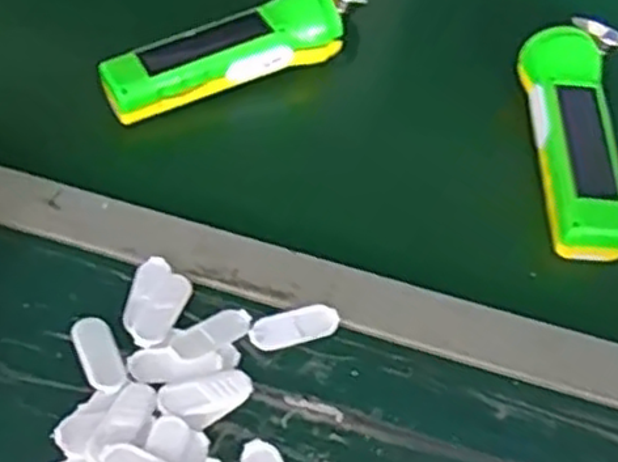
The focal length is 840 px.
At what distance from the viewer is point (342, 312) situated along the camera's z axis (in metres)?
0.486

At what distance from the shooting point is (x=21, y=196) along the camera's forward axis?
512mm

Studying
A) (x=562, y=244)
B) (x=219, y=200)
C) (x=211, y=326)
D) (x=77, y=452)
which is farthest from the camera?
(x=219, y=200)

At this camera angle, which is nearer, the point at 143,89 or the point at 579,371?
the point at 579,371

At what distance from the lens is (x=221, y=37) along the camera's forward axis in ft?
1.877

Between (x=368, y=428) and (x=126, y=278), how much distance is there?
6.44 inches

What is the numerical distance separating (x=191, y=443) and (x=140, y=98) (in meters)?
0.235

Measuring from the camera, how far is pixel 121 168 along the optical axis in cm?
59.0

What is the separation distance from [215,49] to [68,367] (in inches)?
9.50

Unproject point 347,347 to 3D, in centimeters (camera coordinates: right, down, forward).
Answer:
(2.1, 6.5, 47.2)

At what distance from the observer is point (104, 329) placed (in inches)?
18.07

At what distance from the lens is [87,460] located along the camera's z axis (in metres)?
0.417

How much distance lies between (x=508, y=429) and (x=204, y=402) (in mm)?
162

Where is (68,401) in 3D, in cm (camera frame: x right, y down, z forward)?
(-12.7, 9.0, 43.6)

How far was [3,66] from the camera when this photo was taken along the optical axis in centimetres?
70.7

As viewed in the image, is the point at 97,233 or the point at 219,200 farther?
the point at 219,200

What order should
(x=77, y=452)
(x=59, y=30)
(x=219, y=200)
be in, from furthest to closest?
(x=59, y=30)
(x=219, y=200)
(x=77, y=452)

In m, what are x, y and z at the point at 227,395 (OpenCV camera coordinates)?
(-0.044, 0.088, 0.448)

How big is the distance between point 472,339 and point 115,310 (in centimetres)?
20.3

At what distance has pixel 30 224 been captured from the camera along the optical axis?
1.659 ft

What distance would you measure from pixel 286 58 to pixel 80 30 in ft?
0.842

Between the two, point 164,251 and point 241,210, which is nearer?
point 164,251

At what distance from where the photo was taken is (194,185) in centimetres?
62.8
